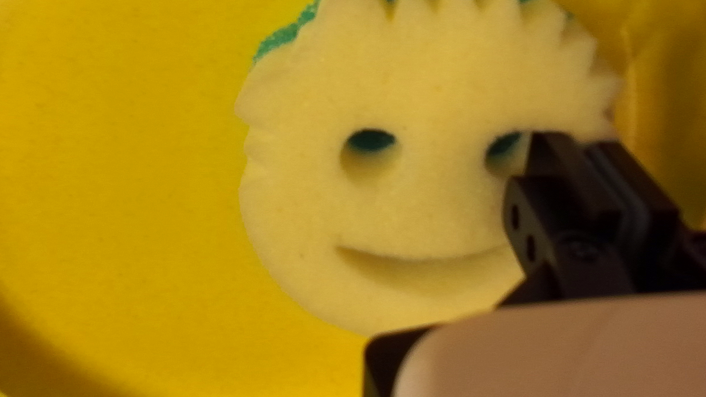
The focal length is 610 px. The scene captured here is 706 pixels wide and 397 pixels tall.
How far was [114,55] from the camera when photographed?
0.169 meters

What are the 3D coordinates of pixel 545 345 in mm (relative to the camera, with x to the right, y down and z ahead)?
(23, 18, 75)

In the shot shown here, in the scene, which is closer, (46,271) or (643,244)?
(643,244)

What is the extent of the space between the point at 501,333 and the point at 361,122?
79mm

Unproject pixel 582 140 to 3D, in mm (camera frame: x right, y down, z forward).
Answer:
(55, -14, 148)

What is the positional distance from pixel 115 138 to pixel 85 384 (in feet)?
0.346

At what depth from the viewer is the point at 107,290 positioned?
21.5 cm

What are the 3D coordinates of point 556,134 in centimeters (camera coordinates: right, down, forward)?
(4.8, -1.5, 14.7)

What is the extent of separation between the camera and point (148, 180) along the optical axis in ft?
0.630

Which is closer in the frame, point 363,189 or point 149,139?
point 363,189

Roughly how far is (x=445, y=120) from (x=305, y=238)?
0.153 feet

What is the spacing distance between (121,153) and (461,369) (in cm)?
14.6

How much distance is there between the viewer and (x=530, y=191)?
0.140m

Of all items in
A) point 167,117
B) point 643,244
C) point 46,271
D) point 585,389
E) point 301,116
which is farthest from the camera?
point 46,271

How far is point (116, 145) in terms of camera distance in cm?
18.5

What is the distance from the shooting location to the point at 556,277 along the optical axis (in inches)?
4.30

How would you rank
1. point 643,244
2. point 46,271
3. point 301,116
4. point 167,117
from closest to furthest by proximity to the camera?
point 643,244 → point 301,116 → point 167,117 → point 46,271

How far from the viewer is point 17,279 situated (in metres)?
0.210

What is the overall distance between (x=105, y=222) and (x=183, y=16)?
77 millimetres

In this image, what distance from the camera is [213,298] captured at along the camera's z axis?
0.220 metres

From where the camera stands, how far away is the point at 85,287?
214 mm
